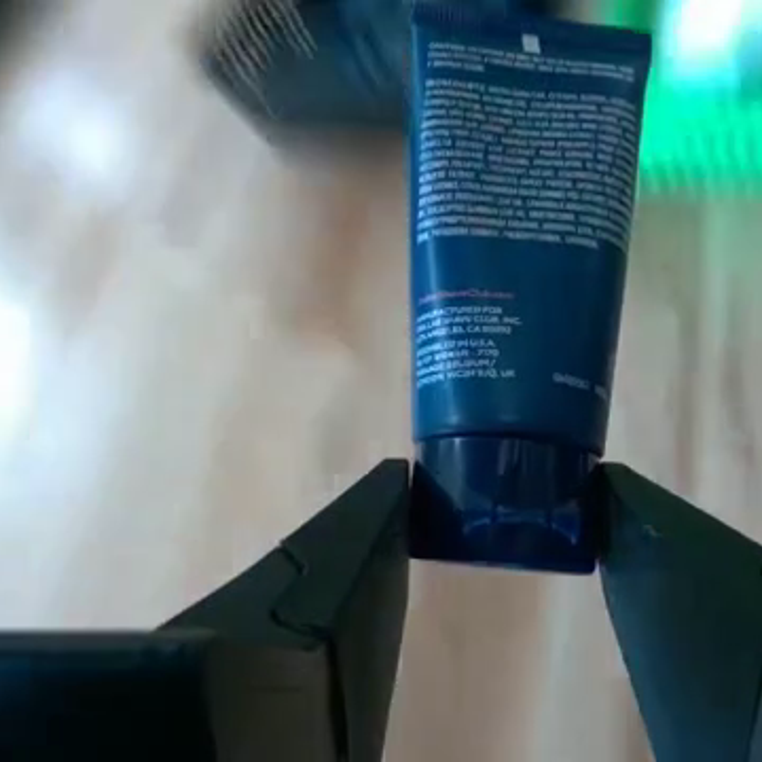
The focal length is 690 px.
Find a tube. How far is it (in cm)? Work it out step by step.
Pixel: (528, 83)
Edge pixels: (412, 279), (620, 300)
Span in the image = √((620 - 412)² + (300 - 279)²) = 209 px
Actual span ≈ 3.1 cm
Depth = focal length × actual span / span in the image = 690 × 3.1 / 209 = 10.2 cm
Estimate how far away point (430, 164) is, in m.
0.10
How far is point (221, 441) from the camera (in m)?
0.26
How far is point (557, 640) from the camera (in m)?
0.21
